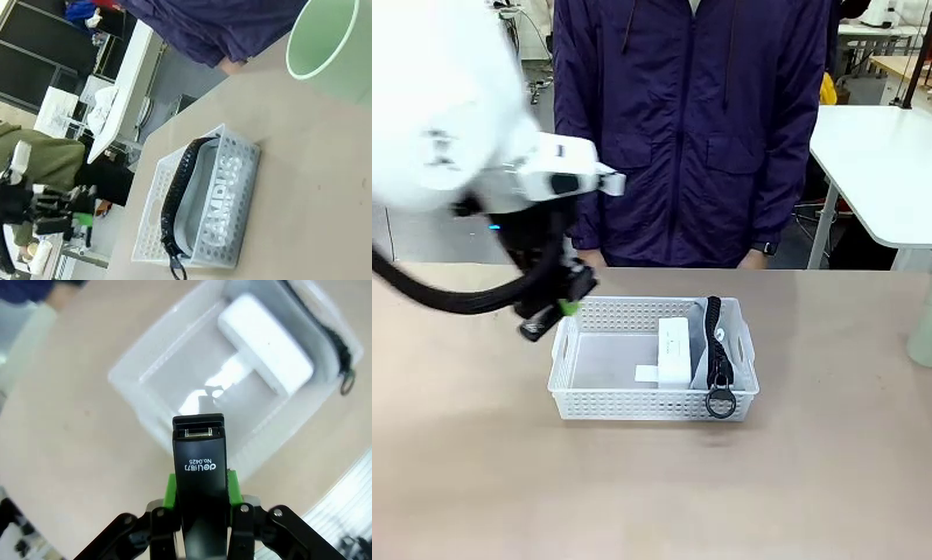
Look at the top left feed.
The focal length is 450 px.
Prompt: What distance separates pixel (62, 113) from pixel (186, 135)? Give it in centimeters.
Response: 413.6 centimeters.

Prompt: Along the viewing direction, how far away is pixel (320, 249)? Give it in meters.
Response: 0.477 meters.

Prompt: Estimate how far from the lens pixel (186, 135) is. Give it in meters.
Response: 1.059 meters.

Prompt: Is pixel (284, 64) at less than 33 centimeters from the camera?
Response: No.

